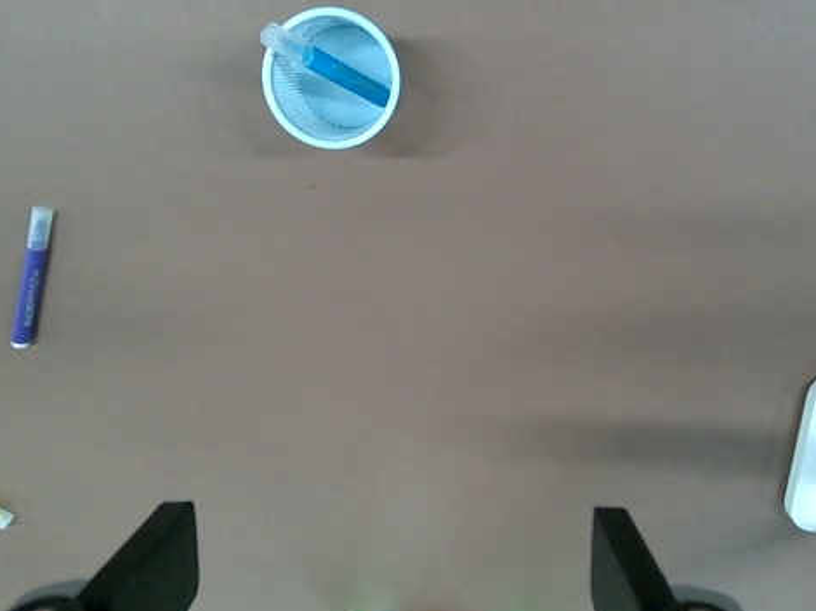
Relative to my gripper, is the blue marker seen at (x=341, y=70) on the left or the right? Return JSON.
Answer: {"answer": "left"}
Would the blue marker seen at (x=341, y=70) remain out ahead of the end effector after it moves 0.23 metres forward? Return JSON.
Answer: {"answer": true}
